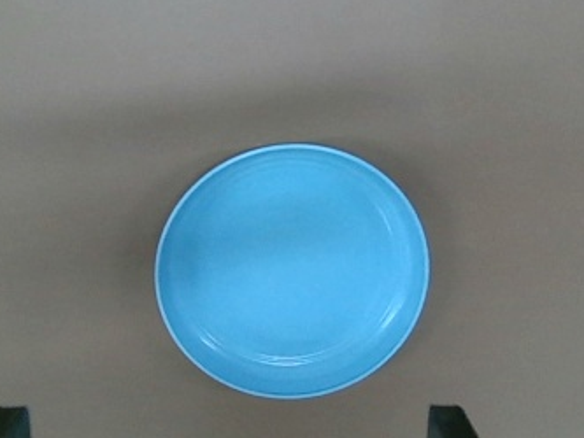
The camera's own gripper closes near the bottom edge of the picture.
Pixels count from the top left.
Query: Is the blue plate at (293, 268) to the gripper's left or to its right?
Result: Right.
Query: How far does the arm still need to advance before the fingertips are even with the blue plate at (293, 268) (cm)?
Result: 34.5 cm.
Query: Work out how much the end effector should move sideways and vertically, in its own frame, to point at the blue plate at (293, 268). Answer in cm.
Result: 2.5 cm right / 4.6 cm down.
